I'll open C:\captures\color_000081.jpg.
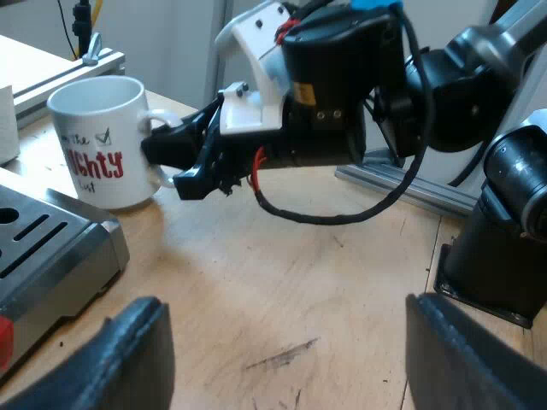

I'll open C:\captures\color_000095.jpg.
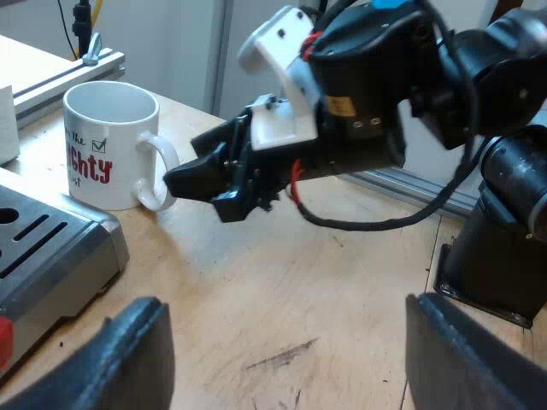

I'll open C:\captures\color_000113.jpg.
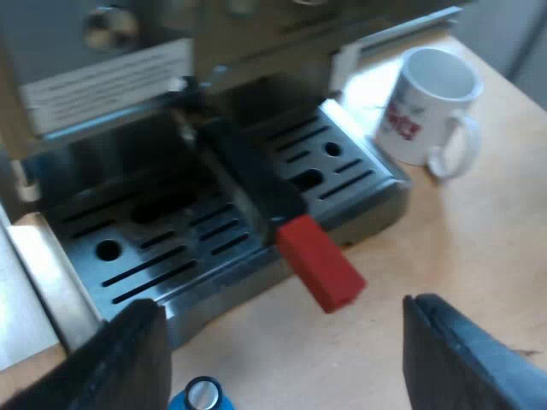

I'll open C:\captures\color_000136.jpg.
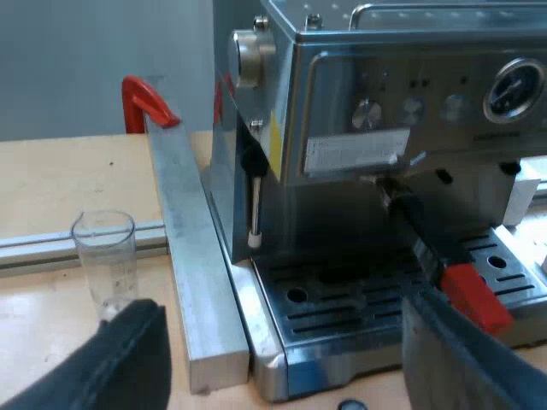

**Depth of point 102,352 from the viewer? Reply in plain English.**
The estimated depth of point 102,352 from the camera is 0.090 m.

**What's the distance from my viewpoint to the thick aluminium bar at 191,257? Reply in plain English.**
From the lens, the thick aluminium bar at 191,257 is about 0.522 m away.

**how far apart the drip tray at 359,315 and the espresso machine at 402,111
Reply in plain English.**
The distance separating the drip tray at 359,315 and the espresso machine at 402,111 is roughly 0.217 m.

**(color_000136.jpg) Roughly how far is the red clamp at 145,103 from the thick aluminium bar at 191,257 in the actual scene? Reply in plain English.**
The red clamp at 145,103 and the thick aluminium bar at 191,257 sit about 0.288 m from each other.

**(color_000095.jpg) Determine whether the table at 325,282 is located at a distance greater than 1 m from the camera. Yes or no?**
No

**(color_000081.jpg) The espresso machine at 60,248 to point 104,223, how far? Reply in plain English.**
Going straight from the espresso machine at 60,248 to point 104,223 covers 0.041 m.

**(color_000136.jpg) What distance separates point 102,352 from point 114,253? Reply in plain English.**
The 3D distance between point 102,352 and point 114,253 comes to 0.375 m.

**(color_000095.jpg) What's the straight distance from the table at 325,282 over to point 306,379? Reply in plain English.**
From the table at 325,282 to point 306,379 it is 0.109 m.

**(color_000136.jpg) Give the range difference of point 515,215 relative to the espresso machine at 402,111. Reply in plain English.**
Along the optical axis, point 515,215 is offset behind the espresso machine at 402,111 by 0.350 m.

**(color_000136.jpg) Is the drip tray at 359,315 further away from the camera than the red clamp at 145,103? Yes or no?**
No

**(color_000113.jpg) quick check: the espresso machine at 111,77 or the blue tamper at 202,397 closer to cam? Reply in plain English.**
Comparing how far the espresso machine at 111,77 and the blue tamper at 202,397 are from the camera, the nearer is the espresso machine.

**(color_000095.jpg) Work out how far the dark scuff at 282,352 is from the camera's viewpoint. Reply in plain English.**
Relative to the camera, the dark scuff at 282,352 sits at a depth of 0.402 m.

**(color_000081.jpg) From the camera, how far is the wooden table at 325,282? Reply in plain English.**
The distance from the camera to the wooden table at 325,282 is 0.475 m.

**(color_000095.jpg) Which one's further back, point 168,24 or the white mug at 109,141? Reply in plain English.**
Of the two, point 168,24 and the white mug at 109,141, the farther is point 168,24.

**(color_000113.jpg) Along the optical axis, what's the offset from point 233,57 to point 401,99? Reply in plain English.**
Seen from the camera, point 401,99 lies further off than point 233,57 by about 0.280 m.

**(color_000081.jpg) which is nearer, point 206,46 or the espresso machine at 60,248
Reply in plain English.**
Checking point 206,46 against the espresso machine at 60,248, the one with less depth is the espresso machine at 60,248.

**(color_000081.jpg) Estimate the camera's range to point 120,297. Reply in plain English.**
Along the camera's viewing axis, point 120,297 is 0.413 m out.

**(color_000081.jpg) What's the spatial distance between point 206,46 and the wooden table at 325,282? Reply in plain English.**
The direct distance between point 206,46 and the wooden table at 325,282 works out to 1.135 m.

